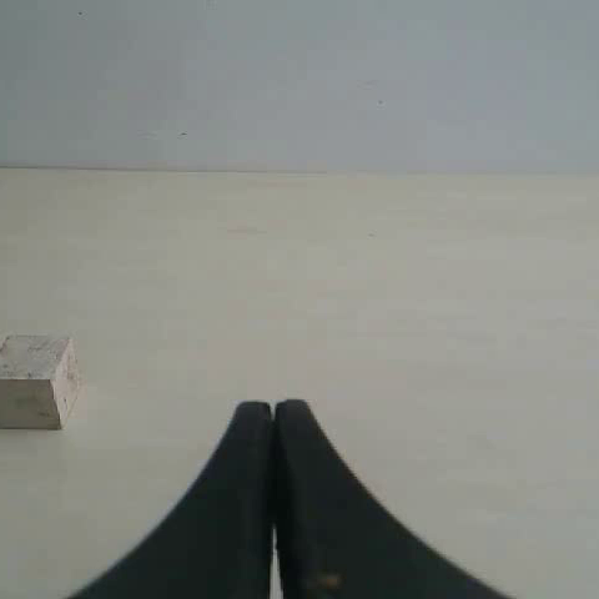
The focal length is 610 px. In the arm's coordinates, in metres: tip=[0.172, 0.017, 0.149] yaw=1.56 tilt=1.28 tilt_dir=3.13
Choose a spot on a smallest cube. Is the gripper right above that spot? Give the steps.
Smallest cube: at (33, 383)
Going straight down, the gripper lands: below the image
Error right in the image ≈ -0.128 m
Error up in the image ≈ 0.164 m
Image right, in the arm's axes = (cos(yaw), sin(yaw)) = (cos(1.56), sin(1.56)) = (0.011, 1.000)
Image up, in the arm's axes = (-sin(yaw), cos(yaw)) = (-1.000, 0.011)
Move = error right * image right + error up * image up = -0.128 * (0.011, 1.000) + 0.164 * (-1.000, 0.011) = (-0.165, -0.126) m
Target = tip + move = (0.172, 0.017) + (-0.165, -0.126) = (0.007, -0.109) m
Length of the move = sqrt((-0.165)^2 + (-0.126)^2) = 0.208 m
Lined up (within 0.02 m)? 0.208 >= 0.02, so no
